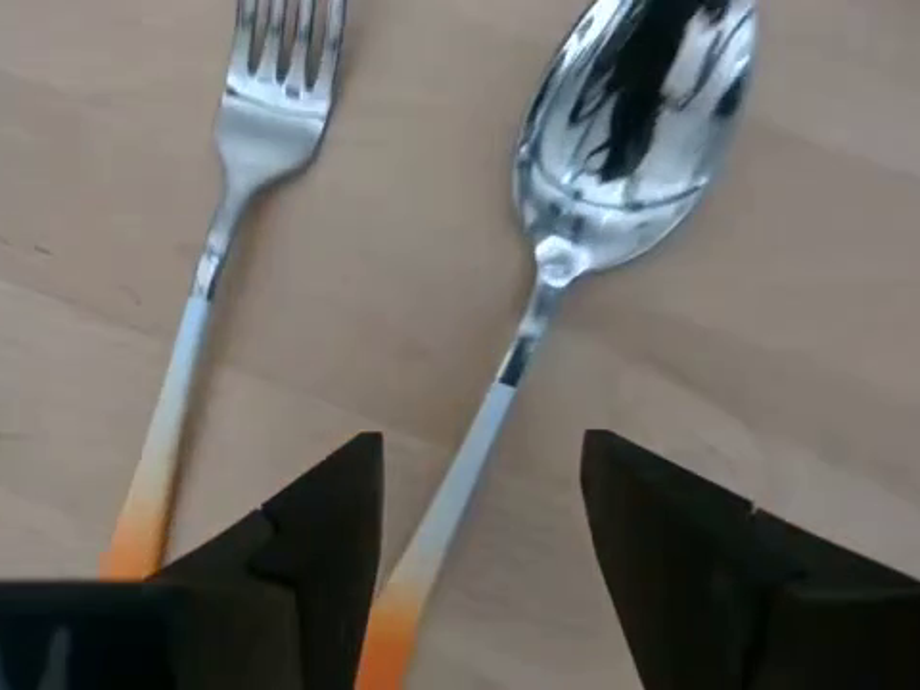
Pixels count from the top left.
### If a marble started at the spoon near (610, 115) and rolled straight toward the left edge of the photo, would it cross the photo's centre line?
yes

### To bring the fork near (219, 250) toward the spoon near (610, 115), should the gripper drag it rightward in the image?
yes

